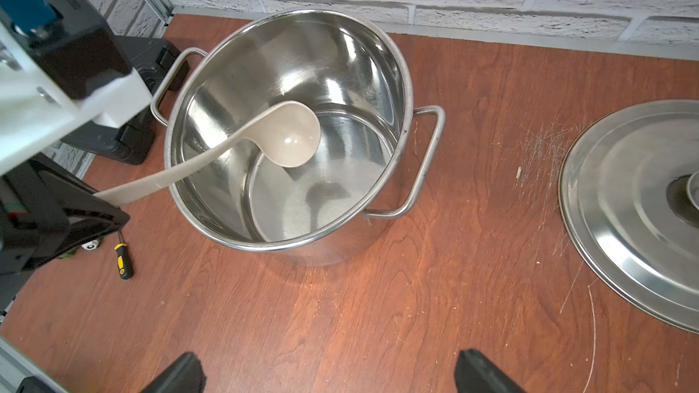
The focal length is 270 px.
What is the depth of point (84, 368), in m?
0.417
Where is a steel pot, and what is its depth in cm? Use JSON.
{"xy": [316, 57], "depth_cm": 36.6}
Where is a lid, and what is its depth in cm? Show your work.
Pixel: (647, 239)
Opposite edges: (647, 103), (647, 311)
Apparent span = 311 - 103 = 208 px
True span ~ 24.6 cm
Depth = focal length * true span / apparent span = 270 * 24.6 / 208 = 31.9 cm
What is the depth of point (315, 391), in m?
0.346
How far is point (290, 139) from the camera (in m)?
0.346
